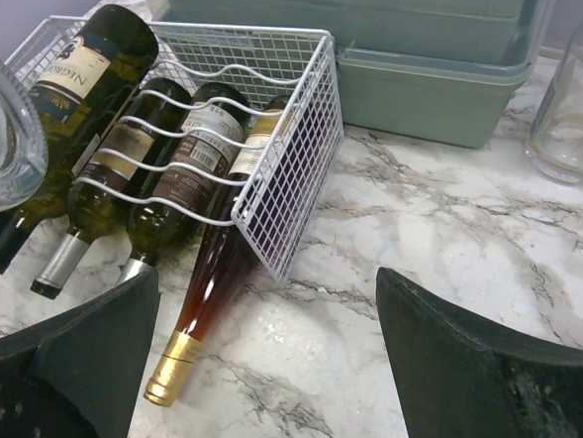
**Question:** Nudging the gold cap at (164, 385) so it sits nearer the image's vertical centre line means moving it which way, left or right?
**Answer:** Right.

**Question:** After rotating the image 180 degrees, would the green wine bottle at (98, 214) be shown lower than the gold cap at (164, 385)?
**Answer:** Yes.

